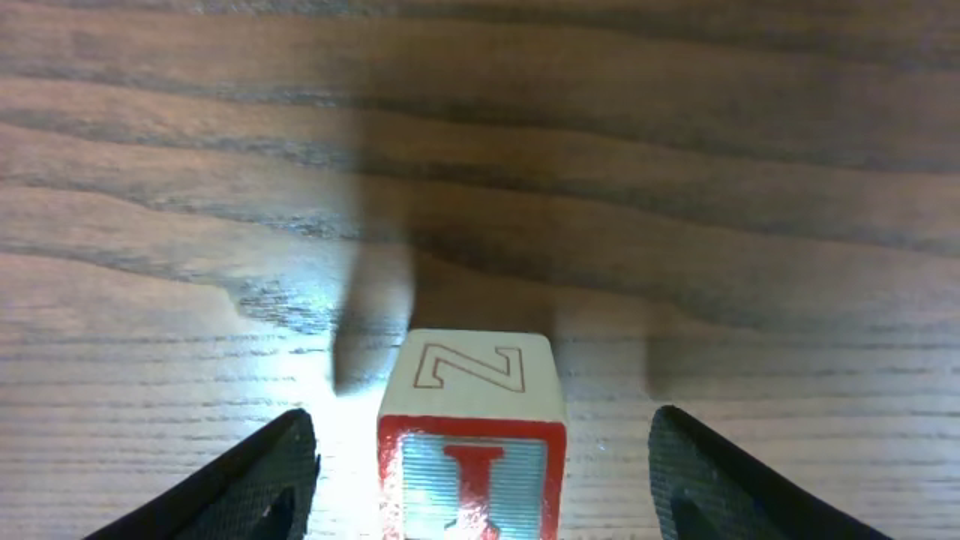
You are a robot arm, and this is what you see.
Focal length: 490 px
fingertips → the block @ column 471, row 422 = 2.4 cm
